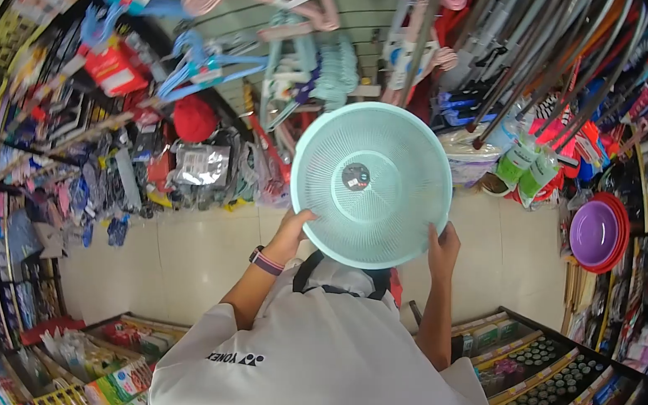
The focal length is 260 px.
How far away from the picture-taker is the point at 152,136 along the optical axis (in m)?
0.950

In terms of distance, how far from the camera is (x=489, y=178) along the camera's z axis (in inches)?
43.70

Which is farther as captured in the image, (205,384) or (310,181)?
(310,181)

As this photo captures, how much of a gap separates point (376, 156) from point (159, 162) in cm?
97.7

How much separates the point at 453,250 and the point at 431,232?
6.2 centimetres

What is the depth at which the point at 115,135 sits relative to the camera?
108.0cm

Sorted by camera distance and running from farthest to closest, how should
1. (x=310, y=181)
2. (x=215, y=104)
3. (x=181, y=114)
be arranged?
(x=215, y=104)
(x=181, y=114)
(x=310, y=181)

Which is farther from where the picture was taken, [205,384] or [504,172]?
[504,172]

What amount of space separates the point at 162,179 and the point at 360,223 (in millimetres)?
971

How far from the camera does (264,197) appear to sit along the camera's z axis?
132.5cm

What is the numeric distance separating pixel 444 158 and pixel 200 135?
0.814m

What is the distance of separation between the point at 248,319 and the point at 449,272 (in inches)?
15.71

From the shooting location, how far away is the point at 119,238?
4.855ft

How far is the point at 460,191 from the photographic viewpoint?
147.7cm

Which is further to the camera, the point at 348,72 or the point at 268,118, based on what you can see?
the point at 268,118

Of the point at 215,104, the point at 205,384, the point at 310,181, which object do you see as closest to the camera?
the point at 205,384

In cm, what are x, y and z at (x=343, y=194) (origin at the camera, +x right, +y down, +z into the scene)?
(4.4, -1.7, 56.6)

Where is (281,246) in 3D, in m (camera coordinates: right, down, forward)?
(-0.076, 0.079, 0.453)

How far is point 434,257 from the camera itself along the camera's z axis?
451 mm

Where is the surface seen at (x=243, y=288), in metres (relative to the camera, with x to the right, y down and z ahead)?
(-0.143, 0.154, 0.423)

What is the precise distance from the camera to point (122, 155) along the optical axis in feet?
3.579

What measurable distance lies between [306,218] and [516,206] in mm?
1694

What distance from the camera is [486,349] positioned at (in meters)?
1.126
